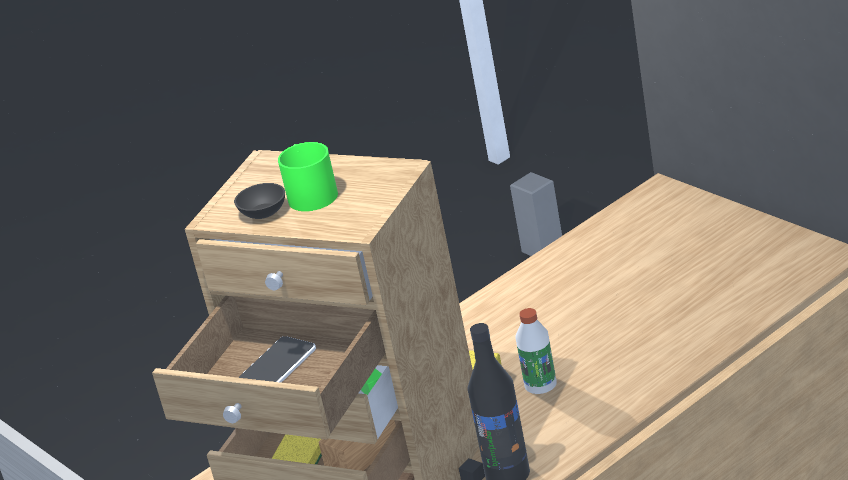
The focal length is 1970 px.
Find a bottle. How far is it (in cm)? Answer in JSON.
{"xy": [535, 354], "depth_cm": 344.6}
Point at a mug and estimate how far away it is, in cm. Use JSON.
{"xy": [308, 176], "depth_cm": 303.1}
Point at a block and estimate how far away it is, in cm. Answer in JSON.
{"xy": [471, 470], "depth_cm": 329.6}
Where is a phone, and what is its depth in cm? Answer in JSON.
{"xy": [279, 360], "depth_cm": 309.8}
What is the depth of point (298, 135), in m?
6.219
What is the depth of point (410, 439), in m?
3.147
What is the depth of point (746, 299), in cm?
362.3
